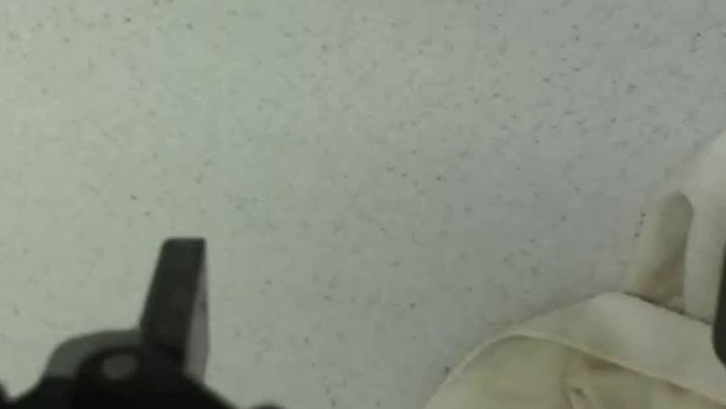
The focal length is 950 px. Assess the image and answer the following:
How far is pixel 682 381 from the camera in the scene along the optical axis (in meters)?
0.410

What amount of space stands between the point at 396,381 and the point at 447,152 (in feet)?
0.371

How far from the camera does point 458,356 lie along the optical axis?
436 mm

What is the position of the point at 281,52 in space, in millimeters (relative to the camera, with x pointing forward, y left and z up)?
(395, 34, 64)

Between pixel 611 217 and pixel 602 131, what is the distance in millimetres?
37

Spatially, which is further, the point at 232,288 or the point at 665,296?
the point at 232,288

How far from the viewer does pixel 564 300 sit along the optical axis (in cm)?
41.7

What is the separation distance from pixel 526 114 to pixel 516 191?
0.033 meters

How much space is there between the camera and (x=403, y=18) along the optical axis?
383mm

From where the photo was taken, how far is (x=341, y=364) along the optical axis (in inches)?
17.54

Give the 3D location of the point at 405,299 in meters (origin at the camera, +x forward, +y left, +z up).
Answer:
(0.429, -0.018, -0.042)

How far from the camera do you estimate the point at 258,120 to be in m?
0.407

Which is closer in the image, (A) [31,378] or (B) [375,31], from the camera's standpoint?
(B) [375,31]

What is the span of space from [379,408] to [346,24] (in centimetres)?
18.1

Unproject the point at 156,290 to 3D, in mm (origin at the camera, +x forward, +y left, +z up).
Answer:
(137, 30, -12)

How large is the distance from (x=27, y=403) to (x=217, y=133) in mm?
303

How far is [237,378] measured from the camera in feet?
1.498

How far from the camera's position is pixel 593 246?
0.408m

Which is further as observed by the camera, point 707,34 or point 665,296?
point 665,296

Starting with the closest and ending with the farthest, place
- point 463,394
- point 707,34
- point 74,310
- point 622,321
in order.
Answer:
1. point 707,34
2. point 622,321
3. point 463,394
4. point 74,310

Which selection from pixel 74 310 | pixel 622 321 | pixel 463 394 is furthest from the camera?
pixel 74 310

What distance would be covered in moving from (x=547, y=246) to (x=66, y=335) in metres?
0.234

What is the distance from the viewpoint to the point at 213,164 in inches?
16.45
